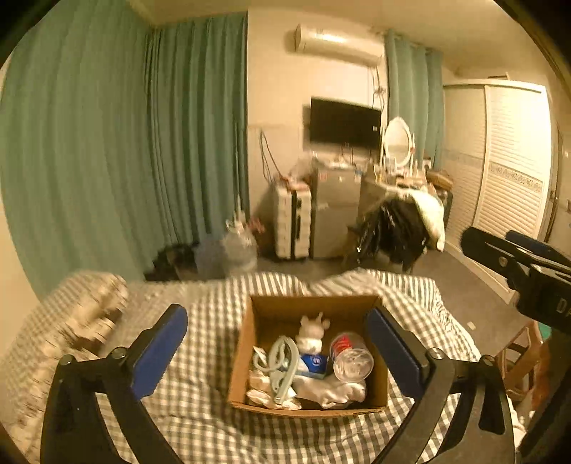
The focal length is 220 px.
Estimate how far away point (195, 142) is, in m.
1.780
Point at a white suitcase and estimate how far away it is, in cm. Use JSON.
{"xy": [292, 203], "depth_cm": 167.1}
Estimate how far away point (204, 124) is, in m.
1.702
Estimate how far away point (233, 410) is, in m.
0.287
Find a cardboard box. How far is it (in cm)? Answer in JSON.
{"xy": [270, 318], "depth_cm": 40.0}
